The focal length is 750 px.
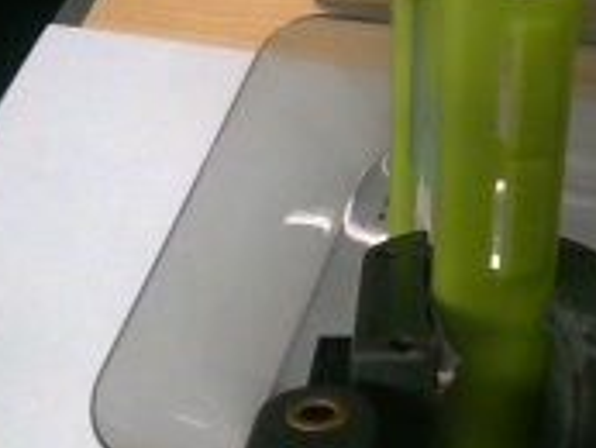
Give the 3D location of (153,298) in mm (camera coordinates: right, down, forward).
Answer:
(-49, 26, 266)

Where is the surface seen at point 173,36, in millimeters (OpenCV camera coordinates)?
(-77, -120, 503)

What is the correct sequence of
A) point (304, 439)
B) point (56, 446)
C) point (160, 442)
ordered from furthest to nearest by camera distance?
point (56, 446), point (160, 442), point (304, 439)

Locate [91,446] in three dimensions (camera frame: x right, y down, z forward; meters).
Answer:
(-0.098, 0.107, 0.372)

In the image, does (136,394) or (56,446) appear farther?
(56,446)

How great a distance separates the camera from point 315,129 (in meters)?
0.324

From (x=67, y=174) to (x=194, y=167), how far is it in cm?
9.0

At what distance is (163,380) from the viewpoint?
0.905ft

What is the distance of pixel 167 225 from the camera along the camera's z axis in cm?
41.0

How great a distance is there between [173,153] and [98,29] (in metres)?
0.160

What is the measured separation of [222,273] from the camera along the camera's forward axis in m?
0.293

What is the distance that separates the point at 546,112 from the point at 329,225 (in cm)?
27.4

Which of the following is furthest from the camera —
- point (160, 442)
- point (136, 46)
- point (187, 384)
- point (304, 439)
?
point (136, 46)

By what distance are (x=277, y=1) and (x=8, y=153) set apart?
0.192m

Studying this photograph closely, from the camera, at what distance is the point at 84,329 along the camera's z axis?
40.6 centimetres

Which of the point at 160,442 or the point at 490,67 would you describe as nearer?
the point at 490,67

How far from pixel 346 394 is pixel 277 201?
241 millimetres

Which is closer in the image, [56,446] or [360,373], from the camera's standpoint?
[360,373]

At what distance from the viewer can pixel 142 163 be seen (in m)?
0.437

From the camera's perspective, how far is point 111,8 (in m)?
0.542

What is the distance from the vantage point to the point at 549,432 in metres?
0.080

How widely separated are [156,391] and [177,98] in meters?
0.219

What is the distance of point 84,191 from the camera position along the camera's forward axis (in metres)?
0.450
